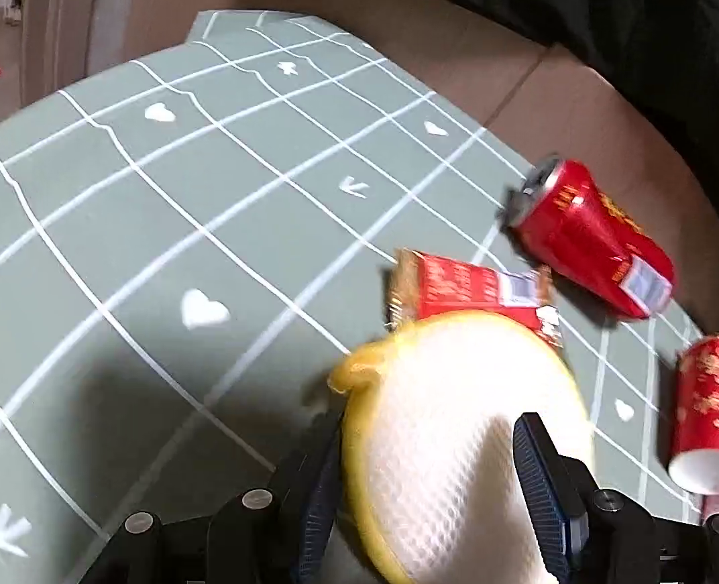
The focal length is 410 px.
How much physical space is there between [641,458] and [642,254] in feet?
0.38

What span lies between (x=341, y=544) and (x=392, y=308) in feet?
0.29

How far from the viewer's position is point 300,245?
16.1 cm

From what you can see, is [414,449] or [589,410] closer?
[414,449]

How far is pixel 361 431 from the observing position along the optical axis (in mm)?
101

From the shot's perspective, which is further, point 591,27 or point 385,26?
point 385,26

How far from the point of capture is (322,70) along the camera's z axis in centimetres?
24.6

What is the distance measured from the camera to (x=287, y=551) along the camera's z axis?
0.06 metres

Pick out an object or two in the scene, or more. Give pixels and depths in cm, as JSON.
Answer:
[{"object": "red paper cup", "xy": [717, 408], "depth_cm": 15.4}, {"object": "red can", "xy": [597, 241], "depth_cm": 18.5}, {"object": "red snack wrapper", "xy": [476, 288], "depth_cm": 15.8}, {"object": "green grid table", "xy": [93, 275], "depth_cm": 11.8}]

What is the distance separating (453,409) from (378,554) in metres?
0.05

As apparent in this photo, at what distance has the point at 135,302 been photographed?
0.12m

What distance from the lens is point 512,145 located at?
29.9 centimetres

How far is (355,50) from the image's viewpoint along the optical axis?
0.920 ft

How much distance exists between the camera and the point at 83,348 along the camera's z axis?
0.10 m

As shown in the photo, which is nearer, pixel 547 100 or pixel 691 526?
pixel 691 526

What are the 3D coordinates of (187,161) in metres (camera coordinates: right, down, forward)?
(-0.076, -0.055, 0.161)

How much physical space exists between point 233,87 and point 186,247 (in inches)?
4.51

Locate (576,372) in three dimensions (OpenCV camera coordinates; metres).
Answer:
(0.108, 0.040, 0.183)
